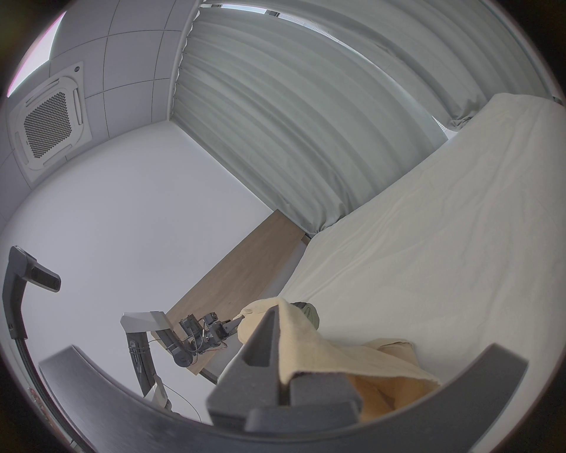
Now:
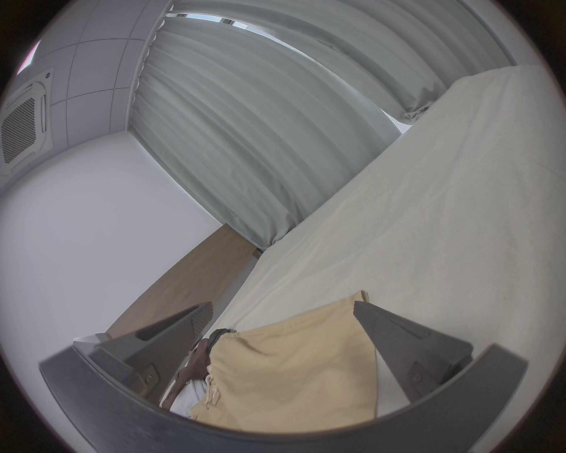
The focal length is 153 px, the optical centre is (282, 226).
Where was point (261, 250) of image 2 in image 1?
[309, 236]
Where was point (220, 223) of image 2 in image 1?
[271, 209]
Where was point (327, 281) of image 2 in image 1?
[402, 259]
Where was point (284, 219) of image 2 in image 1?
[337, 208]
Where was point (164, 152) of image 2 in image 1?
[214, 141]
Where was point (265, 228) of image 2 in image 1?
[315, 215]
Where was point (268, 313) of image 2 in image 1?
[348, 285]
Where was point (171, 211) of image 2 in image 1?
[225, 197]
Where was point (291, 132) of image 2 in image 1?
[350, 129]
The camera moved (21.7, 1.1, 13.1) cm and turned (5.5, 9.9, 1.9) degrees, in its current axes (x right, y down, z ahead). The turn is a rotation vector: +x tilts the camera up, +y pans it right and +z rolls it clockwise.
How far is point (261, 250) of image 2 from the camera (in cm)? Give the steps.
In image 1: (309, 236)
Lens distortion: small
With the camera's turn undone = (309, 236) rotated by (-5.5, -9.9, -1.9) degrees = (283, 250)
Parallax in x = 283 - 261 = 22 px
Pixels from centre = 283 - 282 = 1 px
Depth = (focal length * move right - pixels from centre * move ahead) / parallax = (153 * 21.7 - 1 * 13.1) / 22 = (3320.1 - 13.1) / 22 = 3307 / 22 = 150.3 cm
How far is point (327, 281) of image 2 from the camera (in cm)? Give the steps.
In image 1: (402, 259)
Lens distortion: too large to triangulate
Depth by eye ≈ 33.2 cm
